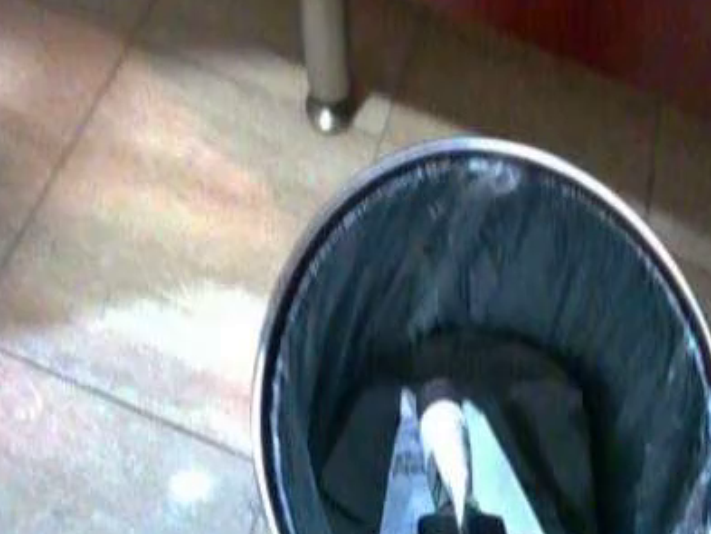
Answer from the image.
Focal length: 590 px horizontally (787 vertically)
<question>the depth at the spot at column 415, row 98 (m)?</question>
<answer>Roughly 0.679 metres from the viewpoint.</answer>
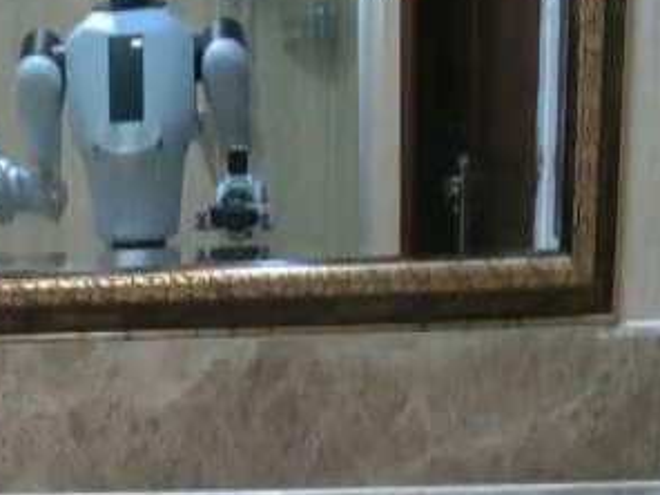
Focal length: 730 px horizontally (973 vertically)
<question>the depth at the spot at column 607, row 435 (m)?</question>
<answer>Roughly 0.617 metres from the viewpoint.</answer>
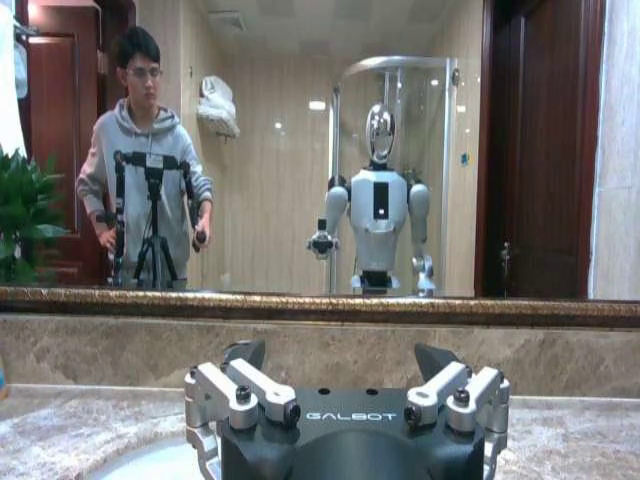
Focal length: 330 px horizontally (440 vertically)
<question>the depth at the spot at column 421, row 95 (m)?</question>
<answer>Roughly 2.126 metres from the viewpoint.</answer>
